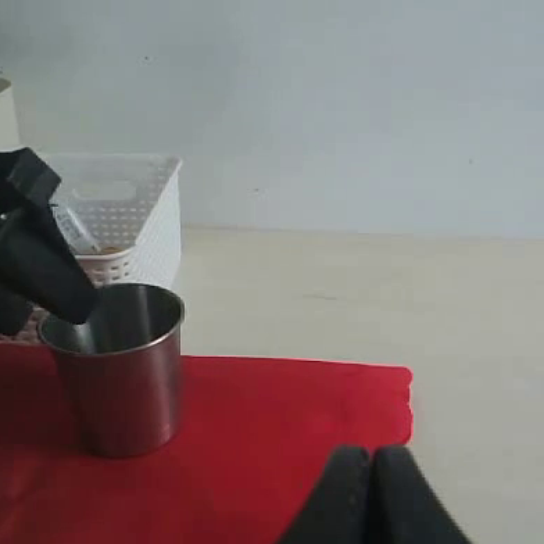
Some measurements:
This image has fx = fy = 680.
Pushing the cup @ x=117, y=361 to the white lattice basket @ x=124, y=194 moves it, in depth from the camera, farther
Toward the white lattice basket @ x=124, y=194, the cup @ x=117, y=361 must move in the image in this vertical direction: up.
